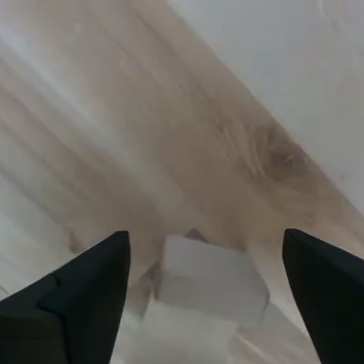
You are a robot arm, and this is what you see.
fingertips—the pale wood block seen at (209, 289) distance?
About 1.5 cm from the pale wood block seen at (209, 289).
